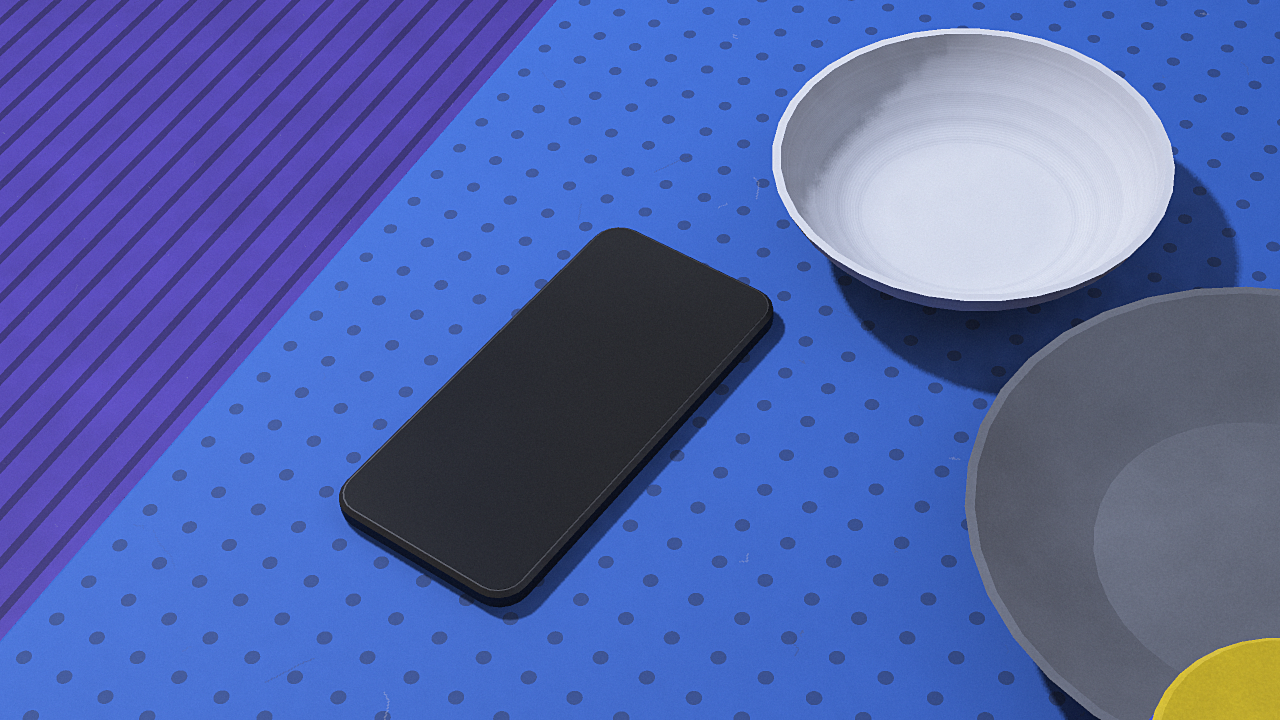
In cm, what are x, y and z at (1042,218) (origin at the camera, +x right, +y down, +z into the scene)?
(14.3, -5.0, 74.5)

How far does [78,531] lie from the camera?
4.791ft

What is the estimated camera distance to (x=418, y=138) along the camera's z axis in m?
1.71

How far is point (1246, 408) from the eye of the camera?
680 millimetres

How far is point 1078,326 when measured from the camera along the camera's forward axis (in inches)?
26.84

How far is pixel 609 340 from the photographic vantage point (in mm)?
711

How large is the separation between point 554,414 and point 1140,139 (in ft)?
0.76

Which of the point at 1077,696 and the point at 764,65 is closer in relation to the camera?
the point at 1077,696

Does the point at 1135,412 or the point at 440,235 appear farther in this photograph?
the point at 440,235

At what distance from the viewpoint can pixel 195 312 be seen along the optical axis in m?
1.59

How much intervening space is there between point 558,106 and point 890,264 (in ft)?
0.50

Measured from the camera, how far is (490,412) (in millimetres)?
692

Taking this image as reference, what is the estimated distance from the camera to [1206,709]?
19.11 inches

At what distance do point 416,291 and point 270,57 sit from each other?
1101 mm

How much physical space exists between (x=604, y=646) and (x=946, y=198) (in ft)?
0.73

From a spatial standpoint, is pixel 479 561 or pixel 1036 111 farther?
pixel 1036 111

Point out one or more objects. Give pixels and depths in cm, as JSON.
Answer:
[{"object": "phone", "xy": [555, 415], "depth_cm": 69.0}]

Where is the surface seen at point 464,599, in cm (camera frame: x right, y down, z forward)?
(-5.5, 7.4, 65.3)
